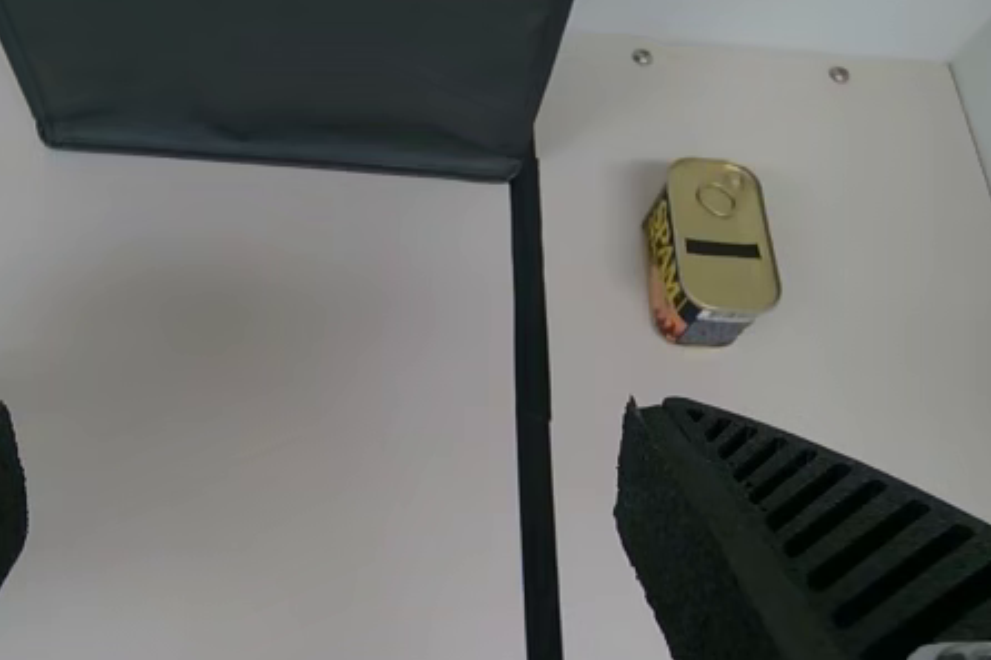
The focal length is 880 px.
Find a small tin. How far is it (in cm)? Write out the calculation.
Pixel: (716, 281)
Endpoints: (706, 162), (719, 346)
Size in pixels = √((719 - 706)² + (346 - 162)²) = 184 px
Physical size ≈ 10.5 cm
Distance = focal length × physical size / size in pixels = 880 × 10.5 / 184 = 50.2 cm
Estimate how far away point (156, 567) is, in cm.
42.5
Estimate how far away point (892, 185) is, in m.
0.561
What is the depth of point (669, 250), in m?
0.480
